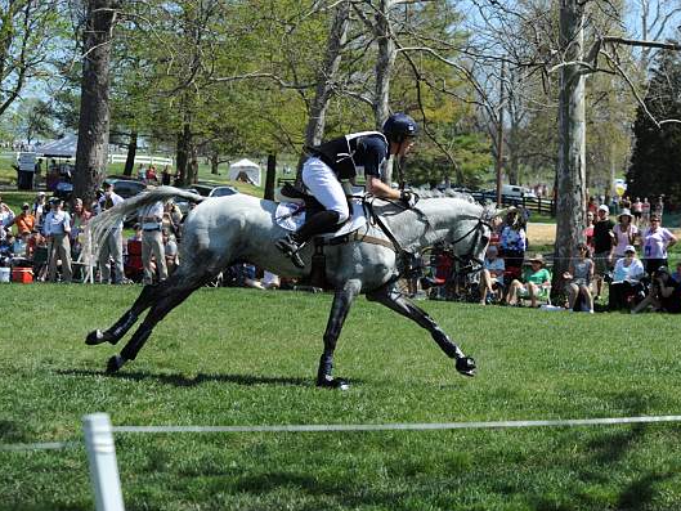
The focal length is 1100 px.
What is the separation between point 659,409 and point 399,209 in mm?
3200

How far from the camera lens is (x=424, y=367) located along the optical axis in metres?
11.9

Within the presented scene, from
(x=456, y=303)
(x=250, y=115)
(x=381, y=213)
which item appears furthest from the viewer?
(x=250, y=115)

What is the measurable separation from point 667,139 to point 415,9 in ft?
91.7

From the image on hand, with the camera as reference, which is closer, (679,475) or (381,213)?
(679,475)

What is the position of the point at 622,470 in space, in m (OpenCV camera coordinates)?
(1.90, 1.45, 7.41)

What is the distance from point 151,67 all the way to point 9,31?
5.05m

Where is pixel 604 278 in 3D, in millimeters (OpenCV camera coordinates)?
(5768, 506, 24079)

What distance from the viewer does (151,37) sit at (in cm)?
2427

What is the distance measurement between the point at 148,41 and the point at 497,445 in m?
19.1

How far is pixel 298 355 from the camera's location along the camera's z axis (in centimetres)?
1265

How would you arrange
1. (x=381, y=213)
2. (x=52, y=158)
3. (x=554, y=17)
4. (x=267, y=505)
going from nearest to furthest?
(x=267, y=505)
(x=381, y=213)
(x=554, y=17)
(x=52, y=158)

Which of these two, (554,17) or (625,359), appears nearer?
(625,359)

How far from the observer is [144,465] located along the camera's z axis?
7262mm

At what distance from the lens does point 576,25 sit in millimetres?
23343

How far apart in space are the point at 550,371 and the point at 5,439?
6064mm

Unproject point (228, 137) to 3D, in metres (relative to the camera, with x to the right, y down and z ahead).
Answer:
(-5.32, -5.63, 52.33)

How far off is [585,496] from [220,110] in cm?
3501

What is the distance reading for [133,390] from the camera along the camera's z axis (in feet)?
32.1

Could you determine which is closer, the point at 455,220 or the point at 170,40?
the point at 455,220

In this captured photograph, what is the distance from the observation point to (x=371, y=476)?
715cm

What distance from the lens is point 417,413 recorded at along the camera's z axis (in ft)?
29.5

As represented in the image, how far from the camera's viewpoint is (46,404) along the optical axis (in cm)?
895
